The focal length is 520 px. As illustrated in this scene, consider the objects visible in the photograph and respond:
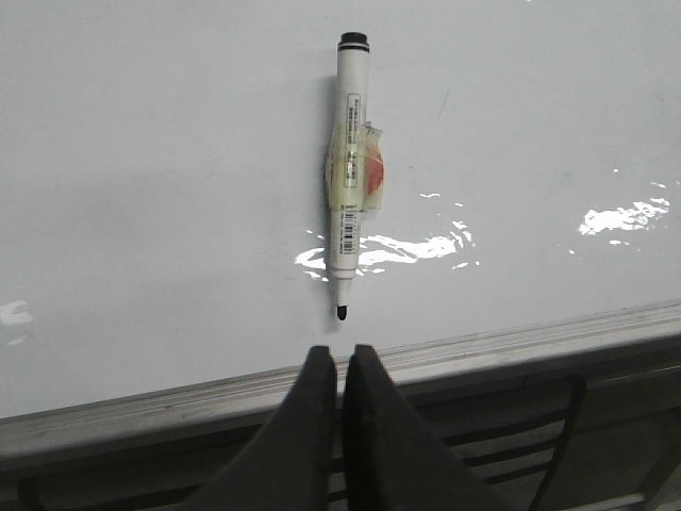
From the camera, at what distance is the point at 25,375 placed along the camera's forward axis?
25.5 cm

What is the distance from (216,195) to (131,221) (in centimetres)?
4.3

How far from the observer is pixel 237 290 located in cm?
26.9

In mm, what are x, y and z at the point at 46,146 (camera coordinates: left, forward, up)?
(142, 255, 42)

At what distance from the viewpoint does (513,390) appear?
1.252 feet

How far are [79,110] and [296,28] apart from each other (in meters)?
0.12

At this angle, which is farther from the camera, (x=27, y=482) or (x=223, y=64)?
(x=27, y=482)

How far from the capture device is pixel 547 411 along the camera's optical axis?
1.331 ft

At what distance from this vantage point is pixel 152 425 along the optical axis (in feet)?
0.85

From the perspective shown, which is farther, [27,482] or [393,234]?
[27,482]

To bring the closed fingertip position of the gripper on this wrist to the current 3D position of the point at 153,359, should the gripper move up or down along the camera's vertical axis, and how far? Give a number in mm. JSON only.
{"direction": "down", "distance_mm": 29}

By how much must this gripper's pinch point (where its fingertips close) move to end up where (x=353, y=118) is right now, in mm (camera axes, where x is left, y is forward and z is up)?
(-6, 135, 88)

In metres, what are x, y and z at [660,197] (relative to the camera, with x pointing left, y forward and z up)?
(-0.181, 0.301, 0.021)

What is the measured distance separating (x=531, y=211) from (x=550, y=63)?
8.2 cm

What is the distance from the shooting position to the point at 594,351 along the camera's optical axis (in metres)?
0.29

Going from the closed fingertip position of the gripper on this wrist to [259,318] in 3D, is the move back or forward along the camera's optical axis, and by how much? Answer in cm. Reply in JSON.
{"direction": "forward", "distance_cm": 15.4}

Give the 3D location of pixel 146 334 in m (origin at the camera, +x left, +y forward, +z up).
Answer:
(0.097, 0.263, -0.050)

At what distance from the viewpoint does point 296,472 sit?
0.226ft

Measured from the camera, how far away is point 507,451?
0.43 metres

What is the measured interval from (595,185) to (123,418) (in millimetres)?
277

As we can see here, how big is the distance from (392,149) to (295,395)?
0.675 feet

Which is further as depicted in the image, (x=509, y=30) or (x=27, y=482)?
(x=27, y=482)

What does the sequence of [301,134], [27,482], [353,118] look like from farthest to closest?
[27,482] > [301,134] > [353,118]

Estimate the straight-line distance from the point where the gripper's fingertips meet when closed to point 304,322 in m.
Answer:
0.16

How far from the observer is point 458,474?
7.0cm

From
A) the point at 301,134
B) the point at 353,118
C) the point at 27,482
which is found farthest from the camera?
the point at 27,482

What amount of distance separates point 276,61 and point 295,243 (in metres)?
0.09
